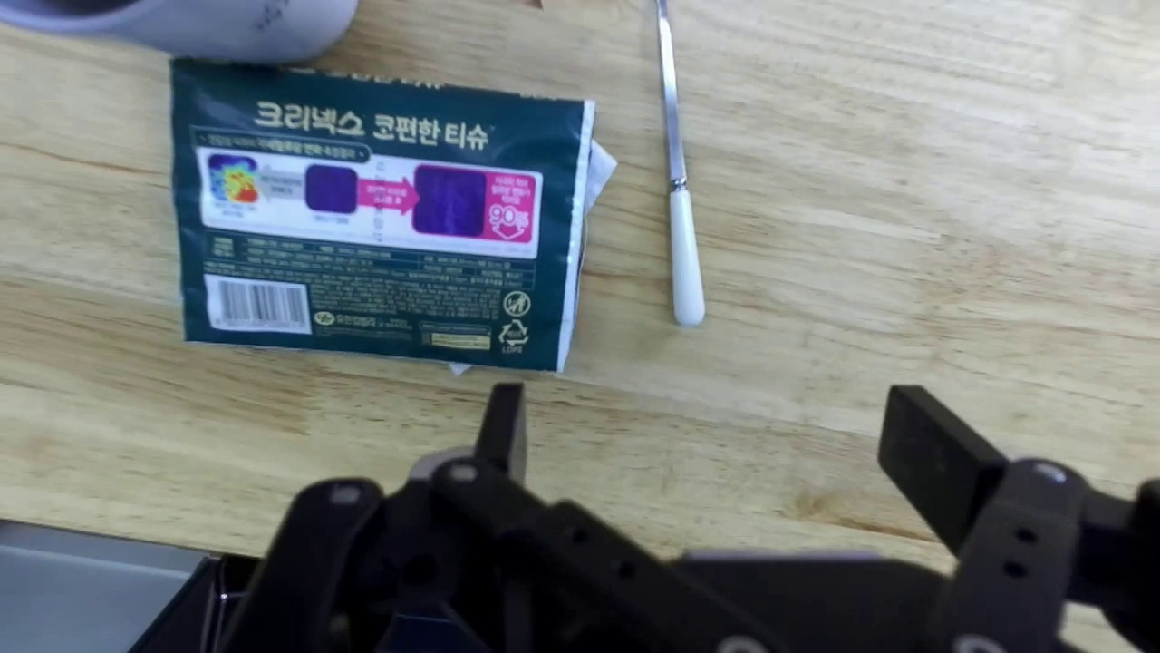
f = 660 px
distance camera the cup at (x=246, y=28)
Maybe 20 cm.
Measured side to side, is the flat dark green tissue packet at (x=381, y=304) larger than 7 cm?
Yep.
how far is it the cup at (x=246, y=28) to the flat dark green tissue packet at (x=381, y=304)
Somewhere around 11 cm.
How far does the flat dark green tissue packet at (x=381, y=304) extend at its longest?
My estimate is 16 cm.
